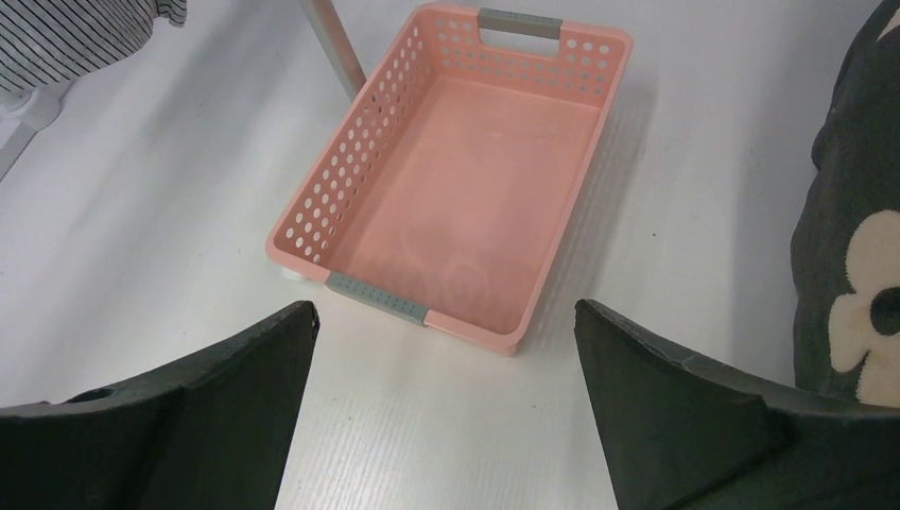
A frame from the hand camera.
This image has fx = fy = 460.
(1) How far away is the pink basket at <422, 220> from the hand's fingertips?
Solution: That's about 11.4 inches.
